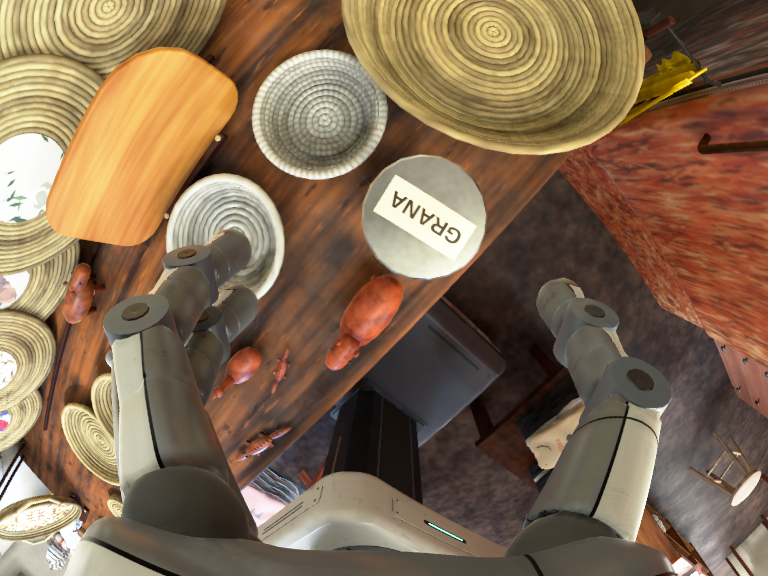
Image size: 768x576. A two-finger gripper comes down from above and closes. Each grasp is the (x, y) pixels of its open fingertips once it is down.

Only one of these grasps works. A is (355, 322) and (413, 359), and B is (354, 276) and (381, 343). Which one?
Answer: B

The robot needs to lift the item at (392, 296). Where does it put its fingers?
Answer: [[335, 299], [390, 342]]

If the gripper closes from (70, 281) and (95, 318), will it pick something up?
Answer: Yes

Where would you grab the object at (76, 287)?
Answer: [[68, 276], [92, 315]]

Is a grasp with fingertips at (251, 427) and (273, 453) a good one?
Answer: Yes

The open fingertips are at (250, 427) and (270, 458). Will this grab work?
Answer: Yes

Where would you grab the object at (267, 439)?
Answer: [[250, 430], [273, 452]]

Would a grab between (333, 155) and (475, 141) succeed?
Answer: No

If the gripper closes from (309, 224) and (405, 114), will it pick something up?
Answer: No

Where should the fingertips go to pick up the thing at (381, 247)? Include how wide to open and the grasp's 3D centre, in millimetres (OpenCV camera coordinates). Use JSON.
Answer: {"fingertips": [[354, 246], [480, 174]], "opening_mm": 89, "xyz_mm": [20, -47, 211]}

